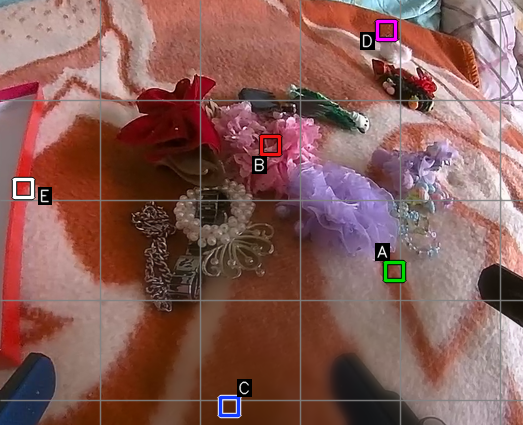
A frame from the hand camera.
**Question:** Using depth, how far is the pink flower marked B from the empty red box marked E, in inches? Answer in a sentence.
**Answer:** The vector from the pink flower marked B to the empty red box marked E has a length of 7.1 inches.

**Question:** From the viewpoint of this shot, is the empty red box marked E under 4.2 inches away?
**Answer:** No

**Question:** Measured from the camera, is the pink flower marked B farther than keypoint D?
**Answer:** No

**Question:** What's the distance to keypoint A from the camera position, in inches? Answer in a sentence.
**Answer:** The camera is separated from keypoint A by 7.9 inches.

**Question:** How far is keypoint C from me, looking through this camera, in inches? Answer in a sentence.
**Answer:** From the viewpoint of this photo, keypoint C is 5.6 inches away.

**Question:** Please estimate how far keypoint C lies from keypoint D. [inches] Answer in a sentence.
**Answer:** The Euclidean distance from keypoint C to keypoint D measures 27.3 inches.

